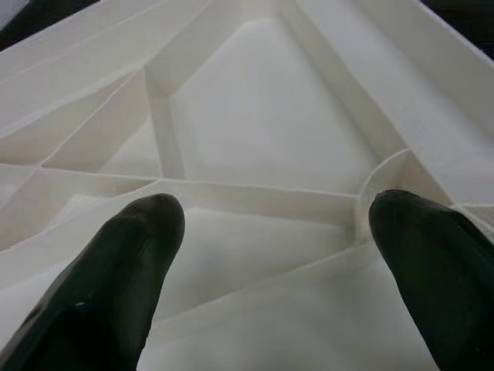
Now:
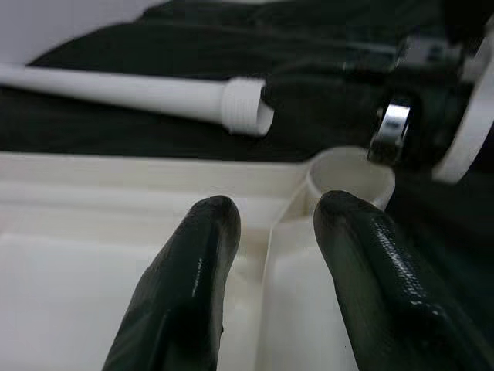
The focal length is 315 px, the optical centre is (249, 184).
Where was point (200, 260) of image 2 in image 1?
on the gripper
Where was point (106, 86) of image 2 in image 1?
out of view
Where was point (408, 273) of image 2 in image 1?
on the gripper
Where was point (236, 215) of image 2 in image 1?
on the gripper
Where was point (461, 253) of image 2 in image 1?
out of view
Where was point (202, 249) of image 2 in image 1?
on the gripper
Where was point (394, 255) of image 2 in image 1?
on the gripper
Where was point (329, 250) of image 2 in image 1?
on the gripper
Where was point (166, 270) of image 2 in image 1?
on the gripper
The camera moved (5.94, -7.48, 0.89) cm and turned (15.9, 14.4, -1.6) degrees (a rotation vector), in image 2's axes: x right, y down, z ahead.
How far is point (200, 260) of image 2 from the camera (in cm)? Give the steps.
In image 1: it moves with the camera, so can't triangulate
Estimated depth ≈ 6.3 cm
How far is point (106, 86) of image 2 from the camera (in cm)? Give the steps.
In image 1: out of view, so can't triangulate
Estimated depth ≈ 32.5 cm
